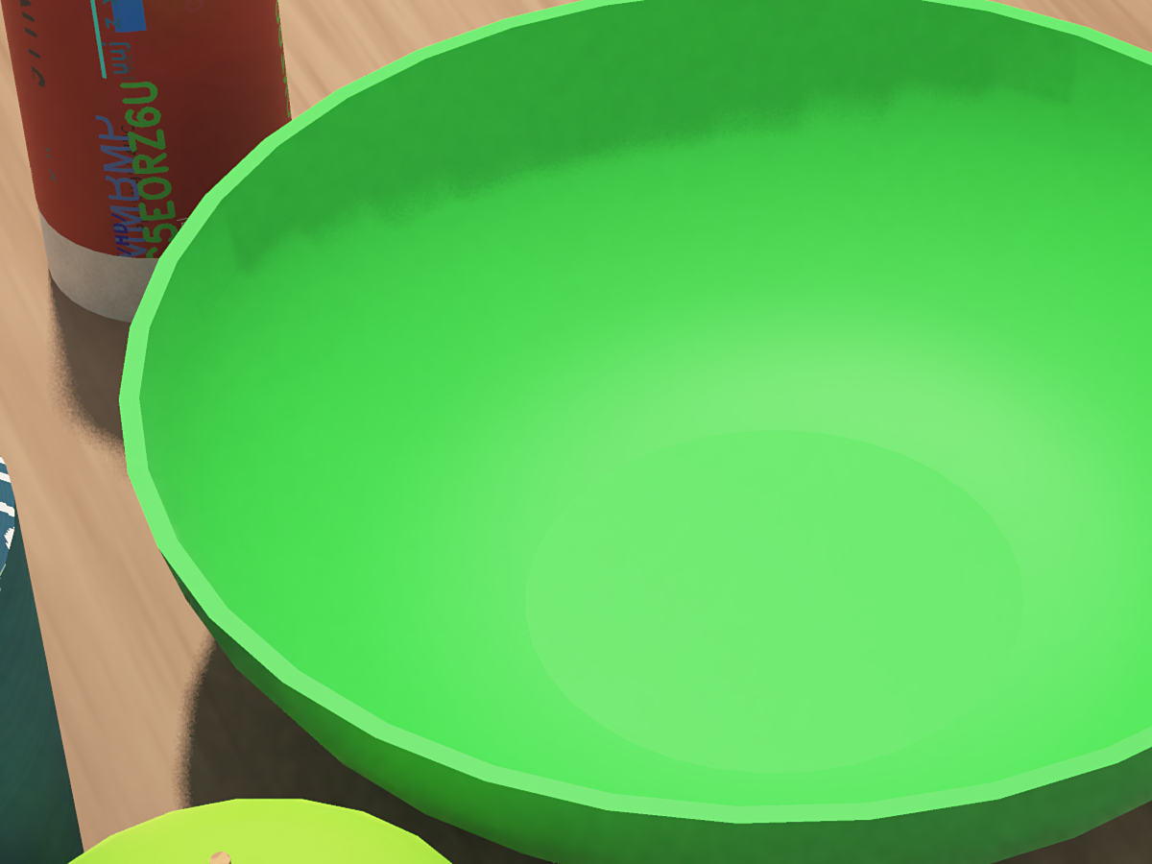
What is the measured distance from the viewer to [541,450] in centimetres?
58.5

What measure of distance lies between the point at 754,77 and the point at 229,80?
0.090 meters

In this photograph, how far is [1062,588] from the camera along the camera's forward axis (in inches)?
21.87

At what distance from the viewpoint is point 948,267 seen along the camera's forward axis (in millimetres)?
597

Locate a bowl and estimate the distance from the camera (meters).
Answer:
(686, 429), 0.589 meters

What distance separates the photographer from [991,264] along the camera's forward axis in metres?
0.595

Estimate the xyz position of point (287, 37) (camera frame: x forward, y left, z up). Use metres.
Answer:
(0.690, 0.057, 0.078)

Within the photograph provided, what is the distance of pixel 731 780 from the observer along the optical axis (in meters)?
0.527

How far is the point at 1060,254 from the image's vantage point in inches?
23.21

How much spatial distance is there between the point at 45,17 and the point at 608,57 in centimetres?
9.5

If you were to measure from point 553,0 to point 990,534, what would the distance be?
180mm

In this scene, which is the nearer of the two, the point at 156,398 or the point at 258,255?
the point at 156,398

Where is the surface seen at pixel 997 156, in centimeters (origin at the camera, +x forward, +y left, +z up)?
(59.6, -7.2, 4.7)

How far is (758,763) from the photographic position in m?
0.530

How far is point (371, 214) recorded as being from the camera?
0.584 meters

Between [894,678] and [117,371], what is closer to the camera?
[894,678]

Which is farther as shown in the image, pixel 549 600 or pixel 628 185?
pixel 628 185

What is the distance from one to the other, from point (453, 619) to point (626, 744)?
0.126 ft
